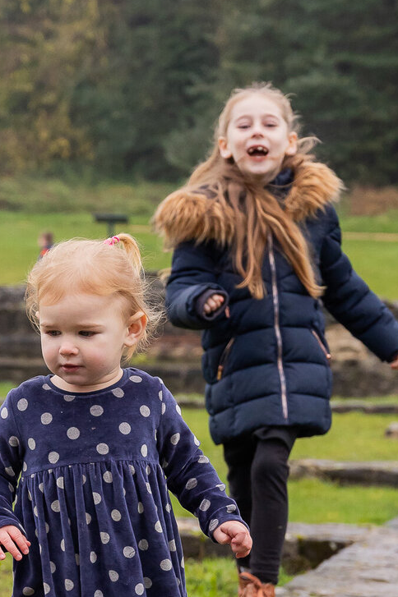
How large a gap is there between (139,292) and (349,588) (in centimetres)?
291

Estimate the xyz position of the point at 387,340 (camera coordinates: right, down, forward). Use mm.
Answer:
(664, 151, 4486)

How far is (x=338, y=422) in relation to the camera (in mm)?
14981

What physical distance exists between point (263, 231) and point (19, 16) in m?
40.5

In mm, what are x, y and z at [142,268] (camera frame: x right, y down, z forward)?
(-125, -64, 2805)

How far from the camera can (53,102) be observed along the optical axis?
137 ft

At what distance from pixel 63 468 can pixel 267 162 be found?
1962 millimetres

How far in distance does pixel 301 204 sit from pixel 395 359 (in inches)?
25.6

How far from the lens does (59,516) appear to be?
2.51 metres

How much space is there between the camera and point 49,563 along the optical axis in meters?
2.50

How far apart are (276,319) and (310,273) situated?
190mm

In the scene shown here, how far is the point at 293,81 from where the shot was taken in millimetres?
36316

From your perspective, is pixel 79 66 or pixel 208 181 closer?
pixel 208 181

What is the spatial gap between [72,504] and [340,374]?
1677 cm

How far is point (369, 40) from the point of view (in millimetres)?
37884

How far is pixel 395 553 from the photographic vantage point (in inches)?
233

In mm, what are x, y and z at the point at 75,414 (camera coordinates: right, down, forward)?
(-258, 241, 2608)

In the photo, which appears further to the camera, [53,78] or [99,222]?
[53,78]

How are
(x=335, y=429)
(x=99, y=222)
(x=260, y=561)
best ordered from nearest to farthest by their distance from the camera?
(x=260, y=561) < (x=335, y=429) < (x=99, y=222)

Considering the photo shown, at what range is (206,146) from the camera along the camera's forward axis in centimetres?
3611

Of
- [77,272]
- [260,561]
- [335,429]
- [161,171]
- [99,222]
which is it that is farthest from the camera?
[161,171]

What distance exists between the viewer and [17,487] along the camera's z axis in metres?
2.61

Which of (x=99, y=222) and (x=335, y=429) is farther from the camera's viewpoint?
(x=99, y=222)
